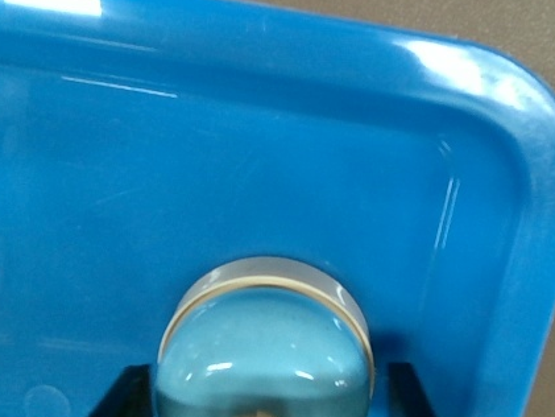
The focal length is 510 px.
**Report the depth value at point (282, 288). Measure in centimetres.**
14.0

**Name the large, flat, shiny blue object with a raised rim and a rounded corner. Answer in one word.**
Tray

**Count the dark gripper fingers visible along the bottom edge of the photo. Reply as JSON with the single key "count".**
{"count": 2}

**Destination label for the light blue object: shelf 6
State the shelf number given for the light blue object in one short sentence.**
The light blue object should go on shelf 6.

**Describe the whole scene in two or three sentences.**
A shiny blue tray with a raised rim and a rounded corner fills most of the view, resting on a brownish surface. At the bottom edge is a glossy, rounded light blue object with a cream and grey rim, with a dark gripper finger on either side of it.

